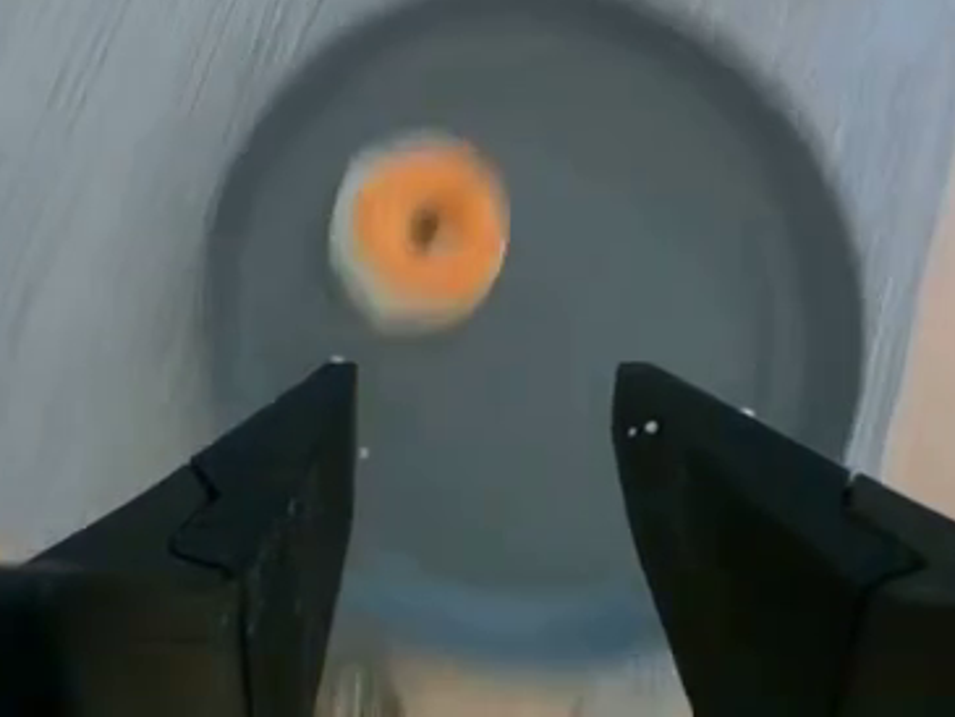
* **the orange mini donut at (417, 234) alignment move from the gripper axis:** 2 millimetres left, 22 millimetres down
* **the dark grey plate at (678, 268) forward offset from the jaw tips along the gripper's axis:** 161 millimetres
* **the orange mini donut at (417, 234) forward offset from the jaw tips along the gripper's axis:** 132 millimetres
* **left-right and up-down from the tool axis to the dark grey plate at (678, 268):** 84 millimetres right, 43 millimetres down
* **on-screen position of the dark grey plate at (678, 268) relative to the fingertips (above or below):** above
